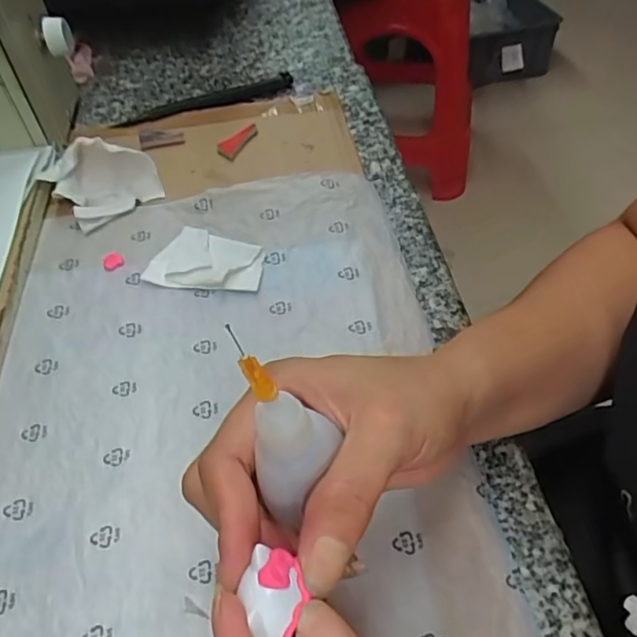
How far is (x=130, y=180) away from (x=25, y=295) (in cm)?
10.4

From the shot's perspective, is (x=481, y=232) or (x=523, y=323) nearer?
(x=523, y=323)

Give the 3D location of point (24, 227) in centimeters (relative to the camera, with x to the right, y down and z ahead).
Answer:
(-18.3, -5.6, 36.7)

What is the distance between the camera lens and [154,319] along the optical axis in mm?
331

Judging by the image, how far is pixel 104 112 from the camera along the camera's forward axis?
500mm

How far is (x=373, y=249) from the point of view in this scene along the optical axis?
1.167 feet

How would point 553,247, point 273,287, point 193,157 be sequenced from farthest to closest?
point 553,247
point 193,157
point 273,287

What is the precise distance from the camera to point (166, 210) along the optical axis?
392mm

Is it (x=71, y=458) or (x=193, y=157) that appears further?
(x=193, y=157)

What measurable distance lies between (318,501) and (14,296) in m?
0.25

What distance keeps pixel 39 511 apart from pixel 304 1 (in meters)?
0.59

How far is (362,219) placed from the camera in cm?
37.3

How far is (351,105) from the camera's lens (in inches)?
19.12

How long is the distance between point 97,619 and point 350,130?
36.6 centimetres

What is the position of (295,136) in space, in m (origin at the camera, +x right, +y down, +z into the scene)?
(-0.017, -0.136, 0.442)

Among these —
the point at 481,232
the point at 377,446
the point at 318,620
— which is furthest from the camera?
the point at 481,232

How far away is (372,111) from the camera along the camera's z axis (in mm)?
477

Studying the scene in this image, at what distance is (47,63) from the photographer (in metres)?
0.45

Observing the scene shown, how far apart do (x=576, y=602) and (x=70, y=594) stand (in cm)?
20.2

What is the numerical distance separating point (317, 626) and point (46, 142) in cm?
38.6

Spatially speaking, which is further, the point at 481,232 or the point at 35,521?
the point at 481,232

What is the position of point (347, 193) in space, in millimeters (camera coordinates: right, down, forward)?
(19, -81, 382)

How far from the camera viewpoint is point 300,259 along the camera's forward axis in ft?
1.15
